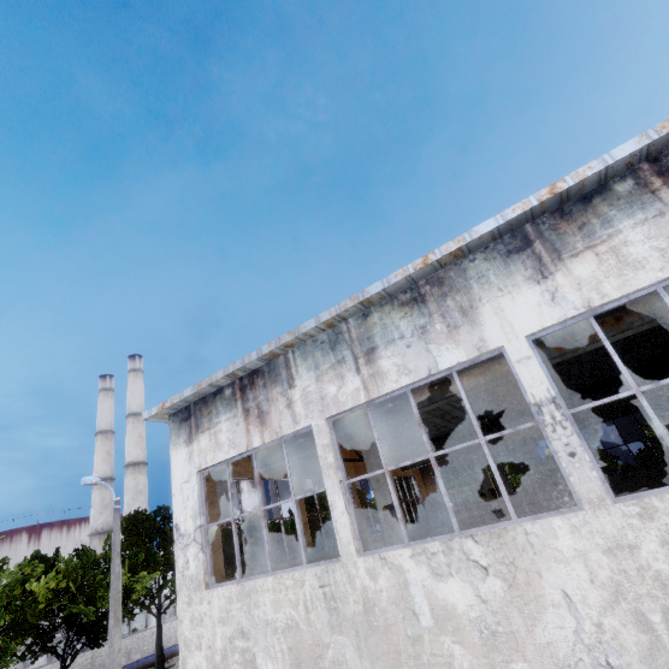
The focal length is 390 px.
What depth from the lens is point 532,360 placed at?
6371mm

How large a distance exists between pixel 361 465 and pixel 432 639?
42.1ft

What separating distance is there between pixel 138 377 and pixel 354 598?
1990 inches

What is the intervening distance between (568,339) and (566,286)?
9.54 ft

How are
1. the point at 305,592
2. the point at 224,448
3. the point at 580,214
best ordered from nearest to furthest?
the point at 580,214 < the point at 305,592 < the point at 224,448

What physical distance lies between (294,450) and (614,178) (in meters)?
9.91

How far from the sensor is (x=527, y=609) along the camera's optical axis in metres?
5.47

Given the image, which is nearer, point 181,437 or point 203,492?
point 203,492

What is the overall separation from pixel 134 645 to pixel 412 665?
31.1 metres

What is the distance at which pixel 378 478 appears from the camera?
33.2ft

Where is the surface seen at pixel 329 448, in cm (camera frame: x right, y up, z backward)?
(-13, -235, -785)

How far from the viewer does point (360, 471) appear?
721 inches

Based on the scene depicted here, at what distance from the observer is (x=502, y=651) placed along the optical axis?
5.48 meters

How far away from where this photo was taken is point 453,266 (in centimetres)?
757

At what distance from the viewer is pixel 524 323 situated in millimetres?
6601

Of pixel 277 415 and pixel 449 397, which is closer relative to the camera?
pixel 277 415

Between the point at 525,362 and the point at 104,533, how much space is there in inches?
2120

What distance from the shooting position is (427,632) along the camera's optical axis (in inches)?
237

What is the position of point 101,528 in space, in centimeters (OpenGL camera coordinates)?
(-2787, -2330, -4421)

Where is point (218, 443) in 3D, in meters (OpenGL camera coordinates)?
(-2.95, -2.77, -9.54)

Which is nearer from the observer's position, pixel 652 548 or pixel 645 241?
pixel 652 548

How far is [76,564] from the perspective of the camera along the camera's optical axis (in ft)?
63.3

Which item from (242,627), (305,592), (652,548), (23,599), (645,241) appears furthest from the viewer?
(23,599)
